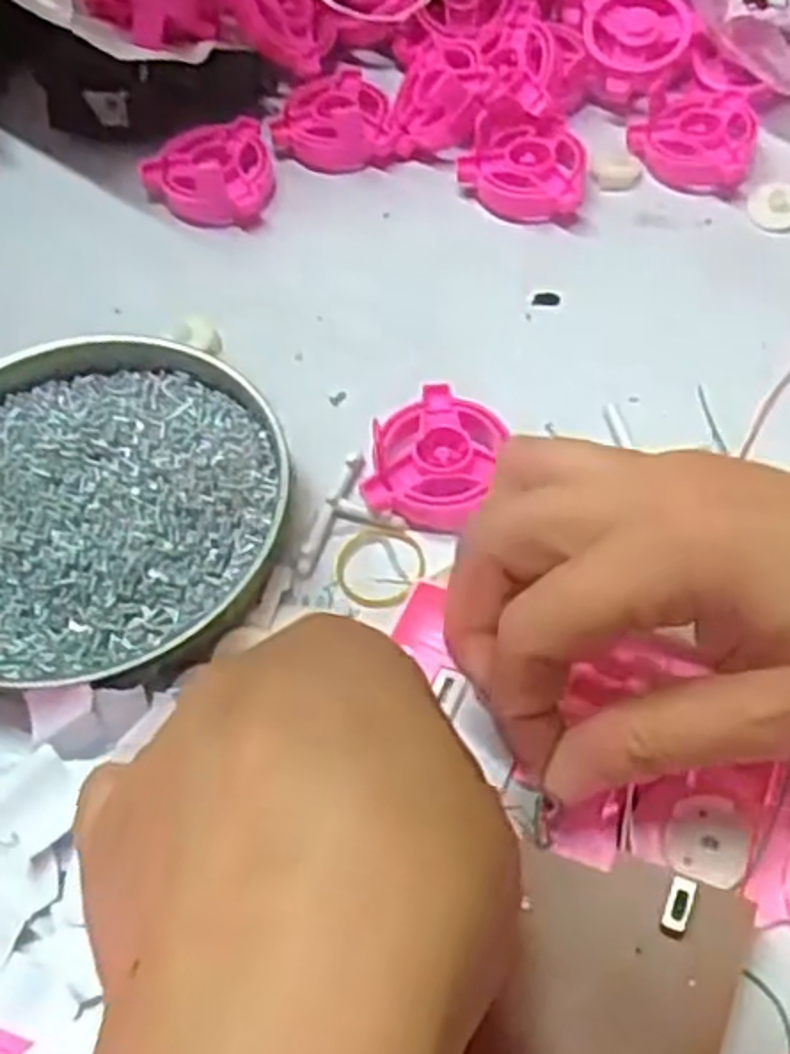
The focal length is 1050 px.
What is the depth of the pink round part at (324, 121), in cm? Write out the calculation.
Edges: (270, 125), (390, 125)
Physical size ≈ 5.4 cm
Size in the image = 390 - 270 = 120 px
Depth = focal length * physical size / size in the image = 1050 * 5.4 / 120 = 47.2 cm
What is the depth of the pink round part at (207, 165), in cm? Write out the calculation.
Edges: (139, 172), (274, 172)
Physical size ≈ 5.8 cm
Size in the image = 274 - 139 = 135 px
Depth = focal length * physical size / size in the image = 1050 * 5.8 / 135 = 45.1 cm
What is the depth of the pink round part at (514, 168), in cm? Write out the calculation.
Edges: (455, 171), (588, 171)
Physical size ≈ 5.6 cm
Size in the image = 588 - 455 = 133 px
Depth = focal length * physical size / size in the image = 1050 * 5.6 / 133 = 44.2 cm
